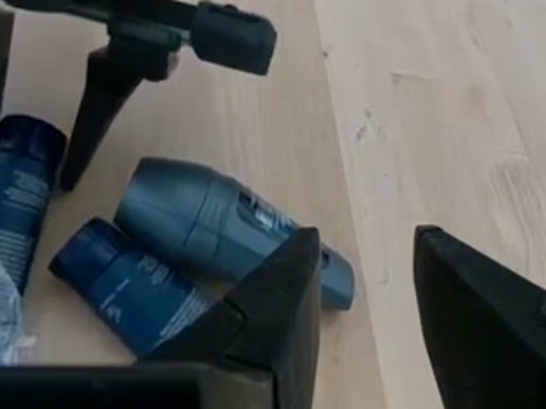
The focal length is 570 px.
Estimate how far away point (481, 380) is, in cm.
7.4
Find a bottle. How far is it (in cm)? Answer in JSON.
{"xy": [150, 304], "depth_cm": 22.0}
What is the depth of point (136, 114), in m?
0.29
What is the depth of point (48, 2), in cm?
18.2
